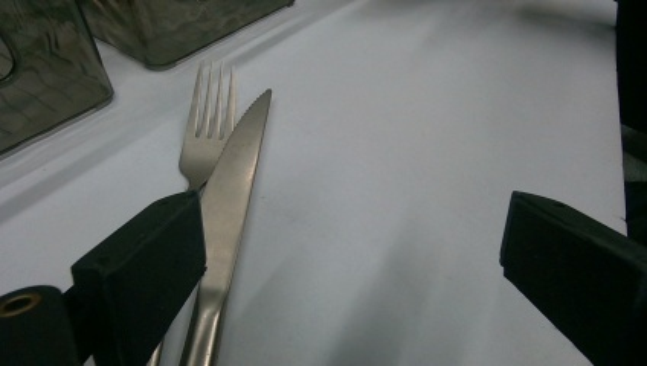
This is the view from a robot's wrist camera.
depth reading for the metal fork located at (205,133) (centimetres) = 17.2
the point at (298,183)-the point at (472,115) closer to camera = point at (298,183)
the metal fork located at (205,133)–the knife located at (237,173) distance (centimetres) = 3.3
